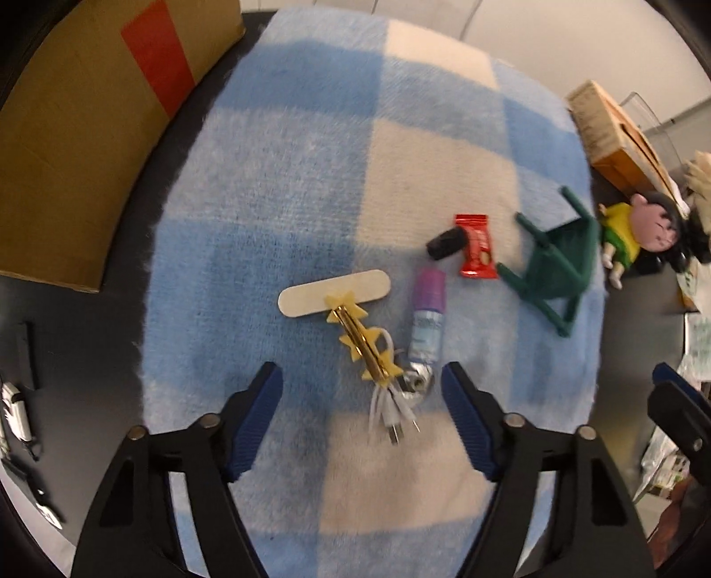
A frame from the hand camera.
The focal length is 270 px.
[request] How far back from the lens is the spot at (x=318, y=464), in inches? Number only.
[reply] 5.6
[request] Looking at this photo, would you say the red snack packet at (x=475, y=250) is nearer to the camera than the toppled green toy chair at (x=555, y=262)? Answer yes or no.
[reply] No
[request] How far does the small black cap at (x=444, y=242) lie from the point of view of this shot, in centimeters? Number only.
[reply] 15.2
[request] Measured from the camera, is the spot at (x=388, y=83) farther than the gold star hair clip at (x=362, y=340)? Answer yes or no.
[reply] Yes
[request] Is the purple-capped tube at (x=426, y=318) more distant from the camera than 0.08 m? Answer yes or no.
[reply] Yes
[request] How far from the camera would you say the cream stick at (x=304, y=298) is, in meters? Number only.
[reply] 0.144
